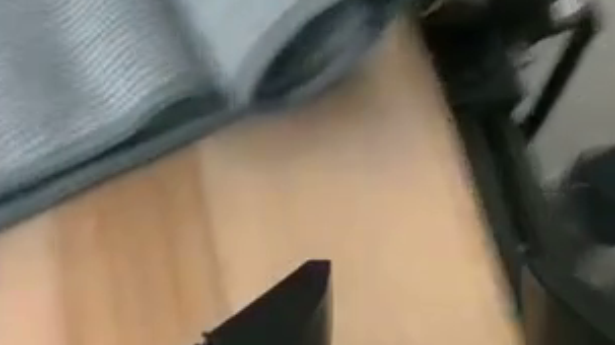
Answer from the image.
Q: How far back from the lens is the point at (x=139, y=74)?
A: 14.5 cm
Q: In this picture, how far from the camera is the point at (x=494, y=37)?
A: 16.2 cm
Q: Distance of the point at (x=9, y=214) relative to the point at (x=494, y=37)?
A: 11.8 cm
